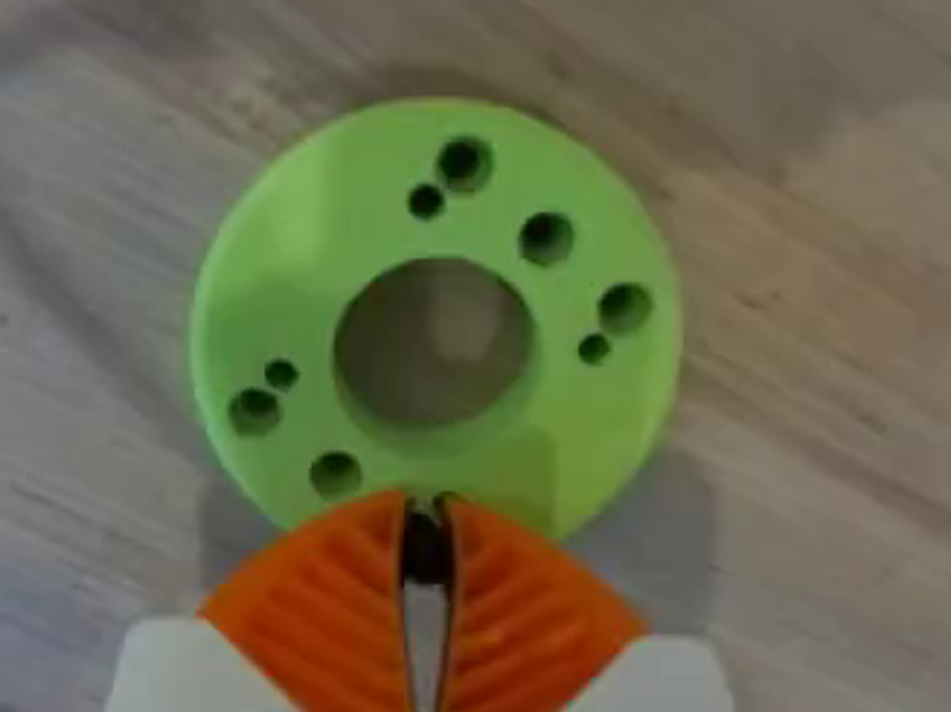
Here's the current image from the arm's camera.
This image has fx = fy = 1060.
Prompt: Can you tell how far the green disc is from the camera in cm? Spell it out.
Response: Eighteen centimetres

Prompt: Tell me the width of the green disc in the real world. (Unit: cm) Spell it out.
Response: Nine centimetres

